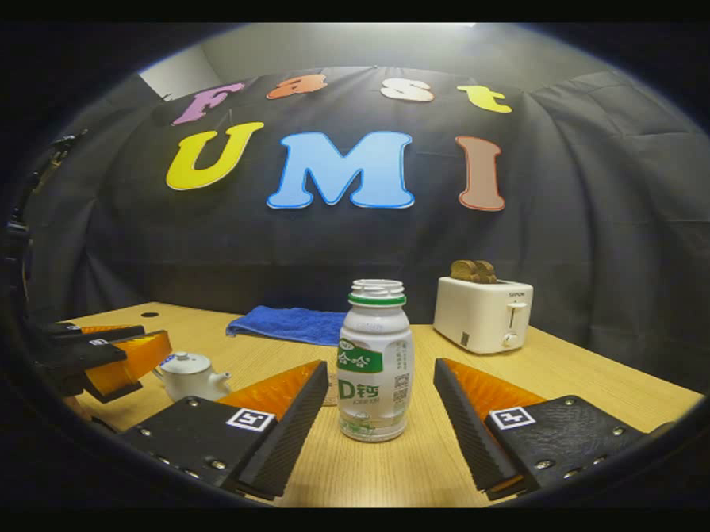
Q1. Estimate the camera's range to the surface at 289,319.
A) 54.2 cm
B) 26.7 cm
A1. A)

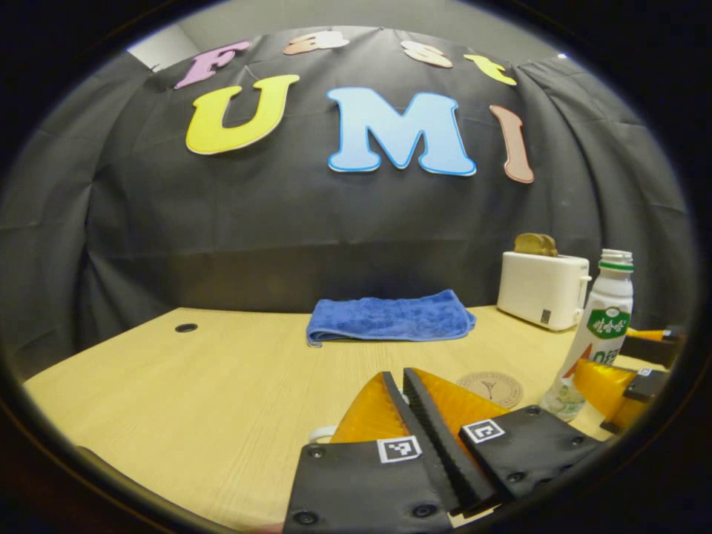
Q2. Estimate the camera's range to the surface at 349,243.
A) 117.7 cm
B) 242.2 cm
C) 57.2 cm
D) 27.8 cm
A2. C)

